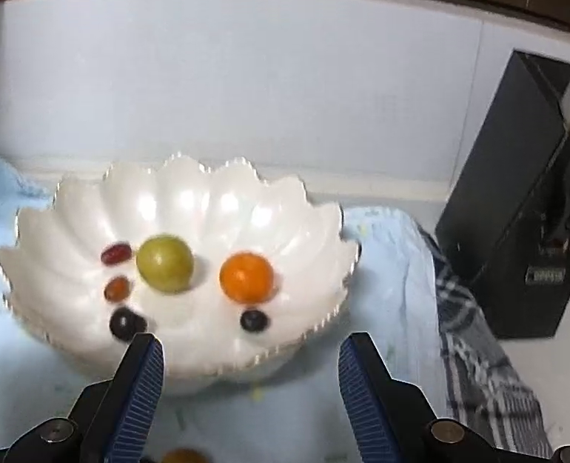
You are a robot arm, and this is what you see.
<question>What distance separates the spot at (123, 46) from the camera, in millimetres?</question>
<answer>About 404mm.</answer>
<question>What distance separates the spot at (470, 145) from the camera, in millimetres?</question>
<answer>About 468mm.</answer>
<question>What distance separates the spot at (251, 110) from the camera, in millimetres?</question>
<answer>About 445mm.</answer>
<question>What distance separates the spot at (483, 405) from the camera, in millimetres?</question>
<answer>About 298mm.</answer>
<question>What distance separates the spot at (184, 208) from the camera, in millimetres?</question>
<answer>About 444mm.</answer>
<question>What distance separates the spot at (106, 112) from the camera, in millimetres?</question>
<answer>About 440mm.</answer>
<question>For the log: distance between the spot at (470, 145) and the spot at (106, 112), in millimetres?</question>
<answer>Around 392mm.</answer>
